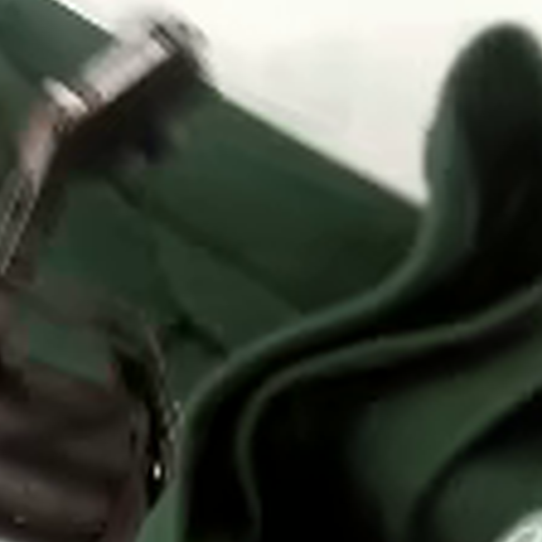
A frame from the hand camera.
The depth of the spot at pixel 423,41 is 454 mm.
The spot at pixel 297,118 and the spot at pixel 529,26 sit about 95 mm from each other.
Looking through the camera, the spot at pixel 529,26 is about 438 mm away.
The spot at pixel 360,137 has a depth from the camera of 459 mm.
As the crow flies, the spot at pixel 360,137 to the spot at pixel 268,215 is 54 mm.
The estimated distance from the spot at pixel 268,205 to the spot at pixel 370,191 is 40 mm.
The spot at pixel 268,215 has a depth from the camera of 435 mm.
